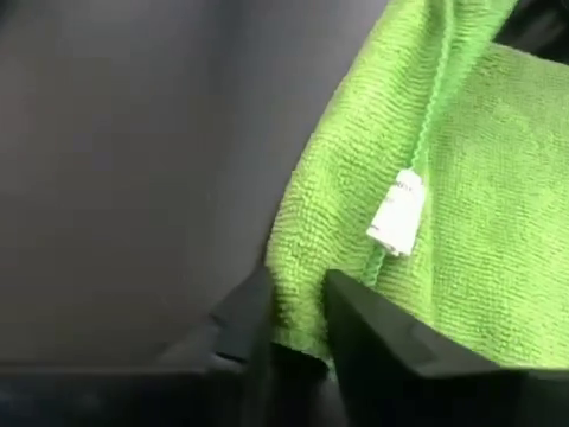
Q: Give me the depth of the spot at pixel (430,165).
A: 13.8 centimetres
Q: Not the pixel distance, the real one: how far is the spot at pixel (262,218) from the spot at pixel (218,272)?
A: 2.4 centimetres
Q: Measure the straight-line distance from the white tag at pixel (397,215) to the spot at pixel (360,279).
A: 2.2 centimetres
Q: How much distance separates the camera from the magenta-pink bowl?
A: Not visible
